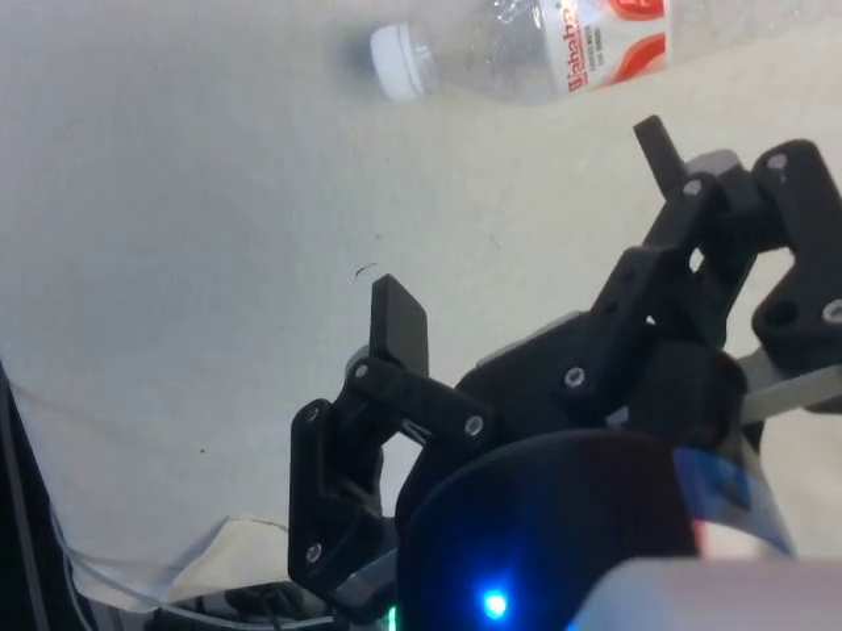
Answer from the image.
Q1. With the white cap at 392,53 as the reference, is the bottle at 521,51 to its left or right in the image?
A1. Right

Q2. In terms of width, is the white cap at 392,53 larger than 4 centimeters? Answer yes or no.
A2. No

